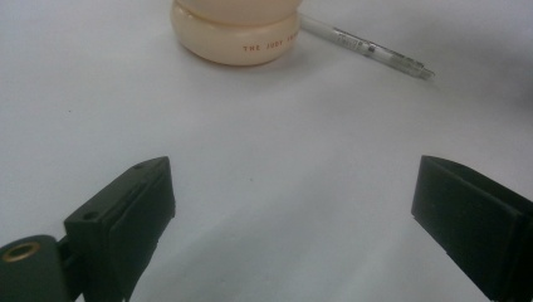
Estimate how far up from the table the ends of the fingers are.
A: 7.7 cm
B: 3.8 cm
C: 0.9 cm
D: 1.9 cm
B
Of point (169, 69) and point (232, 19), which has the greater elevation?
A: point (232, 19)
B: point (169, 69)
A
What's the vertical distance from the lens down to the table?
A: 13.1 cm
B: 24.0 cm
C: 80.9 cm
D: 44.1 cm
A
